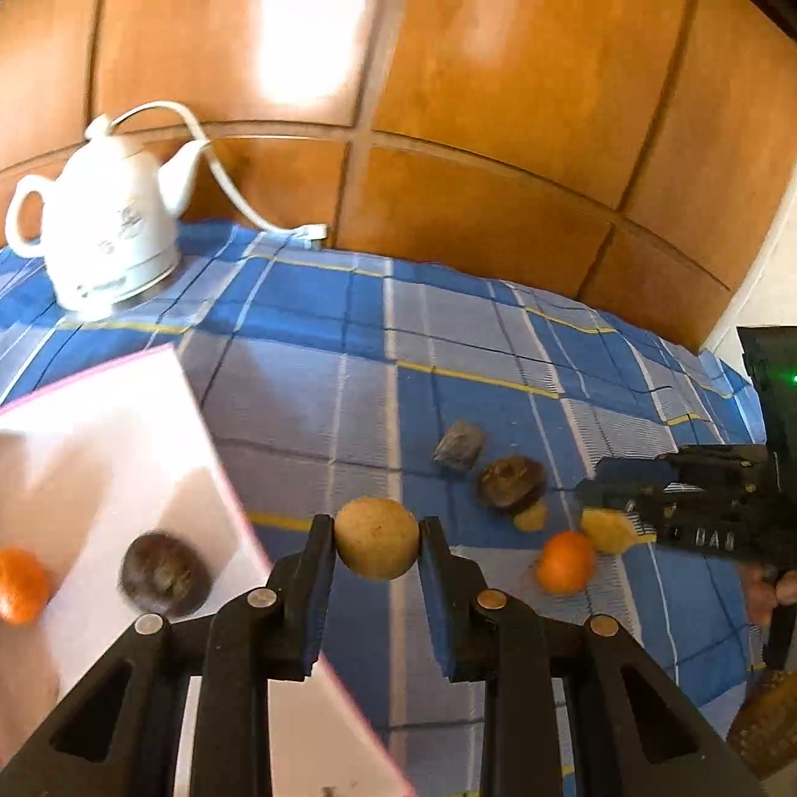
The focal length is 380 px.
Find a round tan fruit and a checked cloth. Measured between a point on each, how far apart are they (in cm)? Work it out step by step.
Round tan fruit: at (376, 538), depth ~ 10.1 cm
Checked cloth: at (439, 319), depth ~ 37.6 cm
Offset across the image ~ 15.8 cm
Depth offset = 37.6 - 10.1 = 27.5 cm
Straight-line distance = sqrt(offset across the image**2 + depth offset**2) = sqrt(15.8**2 + 27.5**2) = 31.7 cm
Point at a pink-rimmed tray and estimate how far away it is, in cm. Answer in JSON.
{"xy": [89, 423], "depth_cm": 20.9}
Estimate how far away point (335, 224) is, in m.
0.447
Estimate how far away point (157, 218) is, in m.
0.272
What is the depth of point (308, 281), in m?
0.375
